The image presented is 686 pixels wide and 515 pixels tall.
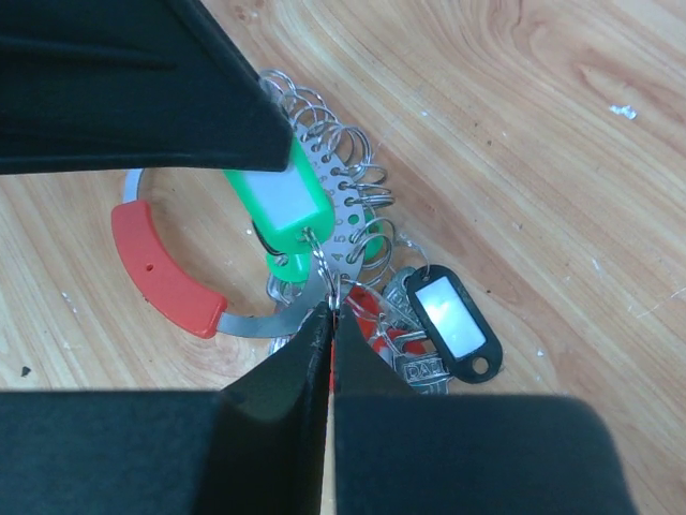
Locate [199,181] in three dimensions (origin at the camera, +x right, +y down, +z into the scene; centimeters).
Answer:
(-6.6, -3.5, 21.5)

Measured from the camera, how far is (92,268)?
0.214 m

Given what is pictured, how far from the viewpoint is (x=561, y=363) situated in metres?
0.167

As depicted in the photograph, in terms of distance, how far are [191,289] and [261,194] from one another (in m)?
0.085

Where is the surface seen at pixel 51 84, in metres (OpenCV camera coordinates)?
(-0.058, -0.035, 0.092)

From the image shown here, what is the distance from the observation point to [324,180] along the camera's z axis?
0.631ft

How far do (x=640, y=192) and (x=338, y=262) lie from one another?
0.399 ft

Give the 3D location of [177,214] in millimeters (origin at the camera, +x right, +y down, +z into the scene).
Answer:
(-76, -20, 213)

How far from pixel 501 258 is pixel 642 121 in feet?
0.268

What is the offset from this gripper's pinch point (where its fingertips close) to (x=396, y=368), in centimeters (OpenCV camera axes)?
(2.3, 2.3, 2.4)

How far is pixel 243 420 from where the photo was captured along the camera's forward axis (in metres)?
0.040

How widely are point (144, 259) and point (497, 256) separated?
0.151 metres

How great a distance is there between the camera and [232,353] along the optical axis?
19.2 cm

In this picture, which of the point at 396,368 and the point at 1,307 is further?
the point at 1,307

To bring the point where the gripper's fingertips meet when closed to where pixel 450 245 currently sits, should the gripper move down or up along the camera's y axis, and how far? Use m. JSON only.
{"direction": "up", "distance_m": 0.024}

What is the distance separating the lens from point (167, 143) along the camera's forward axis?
0.107 m

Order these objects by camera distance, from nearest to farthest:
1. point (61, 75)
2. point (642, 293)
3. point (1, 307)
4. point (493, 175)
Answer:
point (61, 75), point (642, 293), point (493, 175), point (1, 307)

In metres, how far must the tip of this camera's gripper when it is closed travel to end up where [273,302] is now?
0.051

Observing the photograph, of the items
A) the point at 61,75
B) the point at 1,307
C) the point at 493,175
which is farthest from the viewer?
the point at 1,307

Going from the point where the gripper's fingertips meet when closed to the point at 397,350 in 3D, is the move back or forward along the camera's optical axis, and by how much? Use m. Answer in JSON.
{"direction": "forward", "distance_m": 0.026}

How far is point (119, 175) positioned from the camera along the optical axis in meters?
0.224

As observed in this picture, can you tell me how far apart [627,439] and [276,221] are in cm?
14.1

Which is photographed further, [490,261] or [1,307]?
[1,307]

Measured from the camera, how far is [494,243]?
7.19 inches

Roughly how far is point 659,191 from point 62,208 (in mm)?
265

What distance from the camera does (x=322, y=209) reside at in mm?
134

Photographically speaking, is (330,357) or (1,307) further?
(1,307)
